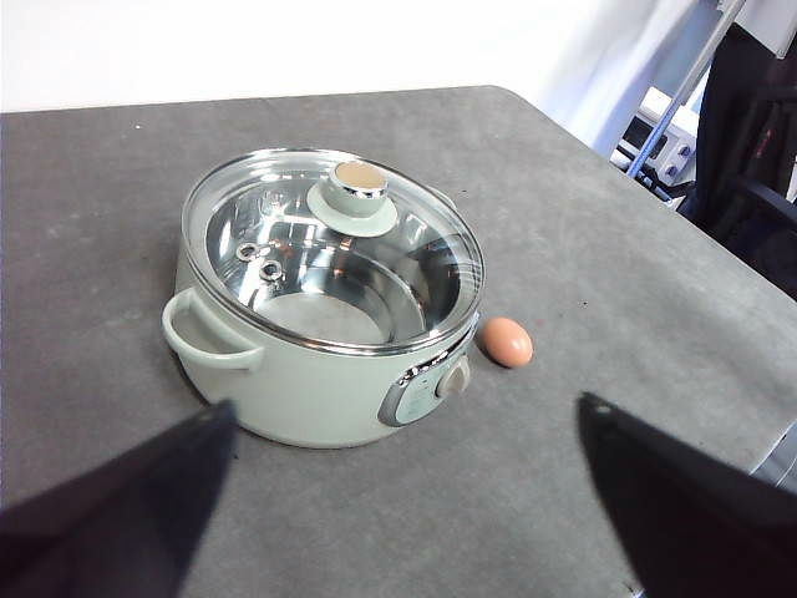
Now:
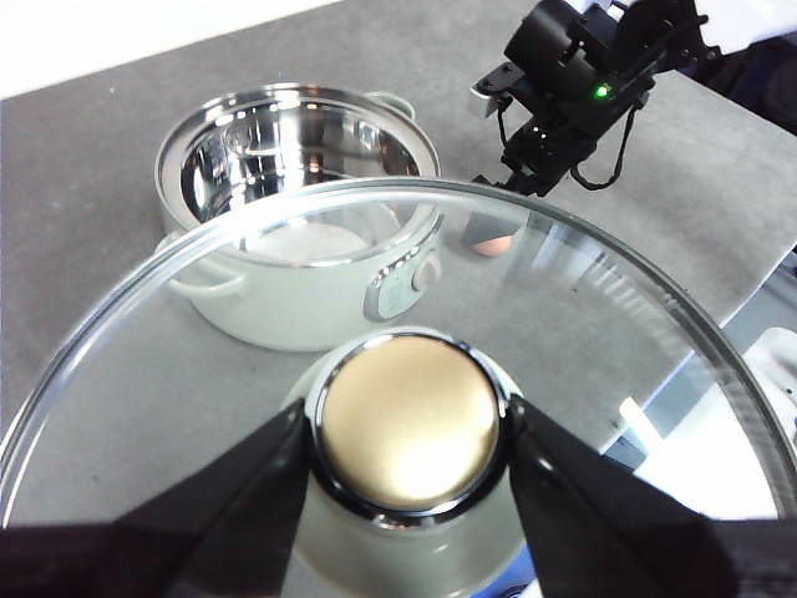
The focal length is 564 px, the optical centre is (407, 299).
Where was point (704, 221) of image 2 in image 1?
[716, 372]
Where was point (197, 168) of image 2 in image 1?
[228, 220]
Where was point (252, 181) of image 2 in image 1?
[278, 246]
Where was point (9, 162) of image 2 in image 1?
[10, 176]
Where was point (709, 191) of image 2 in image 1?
[720, 342]
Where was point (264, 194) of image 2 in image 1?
[287, 262]
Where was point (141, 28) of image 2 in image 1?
[182, 74]
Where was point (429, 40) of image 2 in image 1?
[459, 145]
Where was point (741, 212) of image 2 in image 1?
[751, 370]
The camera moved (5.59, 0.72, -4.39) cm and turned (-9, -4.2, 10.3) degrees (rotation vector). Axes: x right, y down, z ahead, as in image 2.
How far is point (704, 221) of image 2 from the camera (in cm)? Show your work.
In image 1: (716, 372)
Lens distortion: small
Corrected for the turn = (716, 372) rotated by (9, 4.2, -10.3) degrees = (772, 222)
Parallax in x = 772 - 704 = 68 px
Pixels from centre = 772 - 407 = 365 px
Depth = (focal length * move right - pixels from centre * move ahead) / parallax = (564 * 5.59 - 365 * (-4.39)) / 68 = (3152.76 - (-1602.35)) / 68 = 4755.11 / 68 = 69.9 cm
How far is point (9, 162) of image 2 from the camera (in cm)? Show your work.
In image 1: (10, 176)
Lens distortion: small
Corrected for the turn = (10, 176) rotated by (9, 4.2, -10.3) degrees = (33, 158)
Parallax in x = 33 - 9 = 24 px
Pixels from centre = 33 - 407 = -374 px
Depth = (focal length * move right - pixels from centre * move ahead) / parallax = (564 * 5.59 - (-374) * (-4.39)) / 24 = (3152.76 - 1641.86) / 24 = 1510.9 / 24 = 63.0 cm
